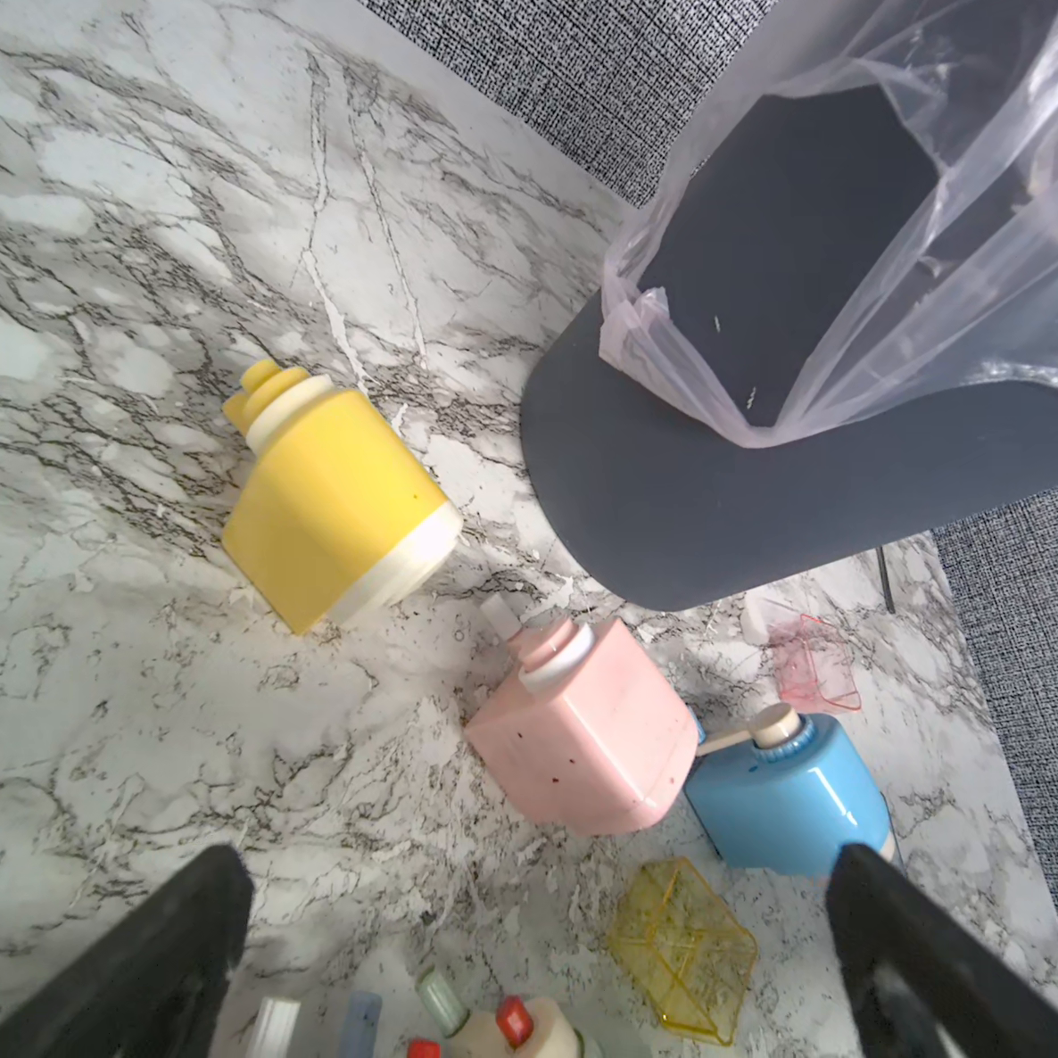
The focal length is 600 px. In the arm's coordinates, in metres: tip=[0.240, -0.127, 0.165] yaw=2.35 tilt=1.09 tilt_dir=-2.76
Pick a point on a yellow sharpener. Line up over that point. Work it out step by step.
Yellow sharpener: pixel (343, 528)
Where the gripper would land: (261, 873)
Offset right in the image ≈ -0.013 m (as if seen from straight overhead; perspective puts the point's pixel right of the landing spot)
Offset up in the image ≈ 0.088 m
Image right, in the arm's axes = (cos(yaw), sin(yaw)) = (cos(2.35), sin(2.35)) = (-0.703, 0.711)
Image up, in the arm's axes = (-sin(yaw), cos(yaw)) = (-0.711, -0.703)
Move = offset right × image right + offset up × image up = -0.013 × (-0.703, 0.711) + 0.088 × (-0.711, -0.703) = (-0.053, -0.071) m
Target = tip + move = (0.240, -0.127) + (-0.053, -0.071) = (0.187, -0.198) m
Length of the move = √((-0.053)² + (-0.071)²) = 0.089 m
Lined up to begin with (within 0.02 m)? 0.089 ≥ 0.02, so no
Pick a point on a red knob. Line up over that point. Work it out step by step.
Red knob: pixel (516, 1022)
Where the gripper would land: (261, 873)
Offset right in the image ≈ 0.076 m
Offset up in the image ≈ -0.040 m
Image right, in the arm's axes = (cos(yaw), sin(yaw)) = (cos(2.35), sin(2.35)) = (-0.703, 0.711)
Image up, in the arm's axes = (-sin(yaw), cos(yaw)) = (-0.711, -0.703)
Move = offset right × image right + offset up × image up = 0.076 × (-0.703, 0.711) + (-0.040) × (-0.711, -0.703) = (-0.025, 0.082) m
Target = tip + move = (0.240, -0.127) + (-0.025, 0.082) = (0.215, -0.045) m
Length of the move = √((-0.025)² + 0.082²) = 0.086 m
Lined up to begin with (within 0.02 m)? 0.086 ≥ 0.02, so no
